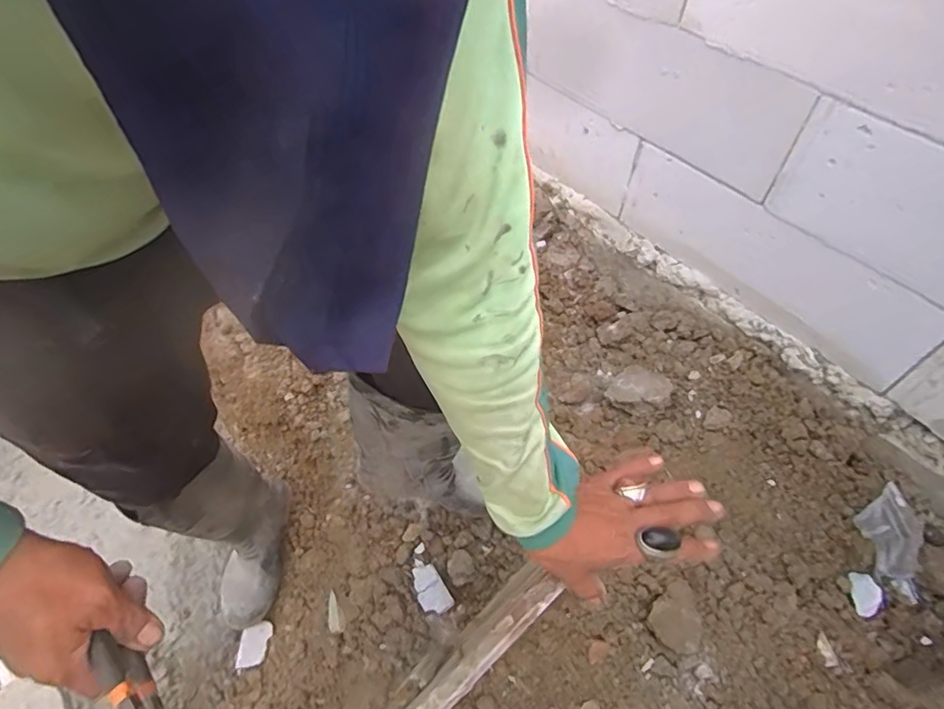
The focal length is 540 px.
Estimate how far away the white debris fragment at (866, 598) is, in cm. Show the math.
Edges: (864, 573), (864, 618)
Real size ≈ 7.9 cm
Apparent size = 618 − 573 = 45 px
Depth = focal length × real size / apparent size = 540 × 7.9 / 45 = 94.8 cm
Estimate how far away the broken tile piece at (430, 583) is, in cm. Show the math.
Edges: (414, 560), (445, 612)
Real size ≈ 9.8 cm
Apparent size = √((445 − 414)² + (612 − 560)²) = 61 px
Depth = focal length × real size / apparent size = 540 × 9.8 / 61 = 86.8 cm
